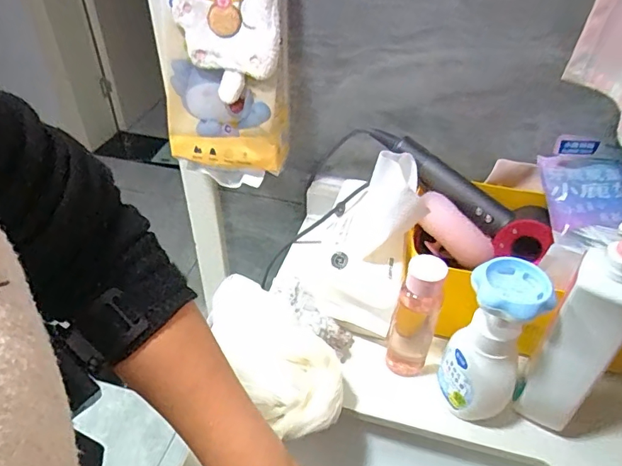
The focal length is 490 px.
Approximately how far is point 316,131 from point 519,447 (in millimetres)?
502

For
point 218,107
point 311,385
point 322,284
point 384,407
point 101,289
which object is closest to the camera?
point 101,289

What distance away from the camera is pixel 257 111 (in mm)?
670

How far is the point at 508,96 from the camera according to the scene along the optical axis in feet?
2.099

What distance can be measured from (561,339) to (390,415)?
19.6cm

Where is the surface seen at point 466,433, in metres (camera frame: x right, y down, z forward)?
(0.167, 0.216, 0.515)

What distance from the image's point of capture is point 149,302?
1.061 feet

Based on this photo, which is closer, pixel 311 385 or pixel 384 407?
pixel 311 385

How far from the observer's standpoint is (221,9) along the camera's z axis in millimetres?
629

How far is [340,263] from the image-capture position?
0.589 metres

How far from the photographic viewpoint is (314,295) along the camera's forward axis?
0.599 meters

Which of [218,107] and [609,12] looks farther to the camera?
[218,107]

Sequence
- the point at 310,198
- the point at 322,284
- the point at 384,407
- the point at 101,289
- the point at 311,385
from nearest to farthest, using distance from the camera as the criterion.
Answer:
1. the point at 101,289
2. the point at 311,385
3. the point at 384,407
4. the point at 322,284
5. the point at 310,198

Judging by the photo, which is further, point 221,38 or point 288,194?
point 288,194

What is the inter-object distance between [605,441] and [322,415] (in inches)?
12.06

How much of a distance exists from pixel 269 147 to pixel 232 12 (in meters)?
0.174

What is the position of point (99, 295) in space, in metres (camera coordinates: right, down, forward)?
(-0.135, 0.040, 0.308)

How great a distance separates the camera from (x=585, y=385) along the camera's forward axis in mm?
466

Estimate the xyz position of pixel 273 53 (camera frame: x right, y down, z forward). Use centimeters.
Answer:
(-4.7, -22.4, 62.1)

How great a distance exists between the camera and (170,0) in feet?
2.116

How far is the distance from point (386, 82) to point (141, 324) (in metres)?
0.499

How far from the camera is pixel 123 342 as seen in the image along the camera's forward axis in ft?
1.024

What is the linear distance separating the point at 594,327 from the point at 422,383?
0.662 ft
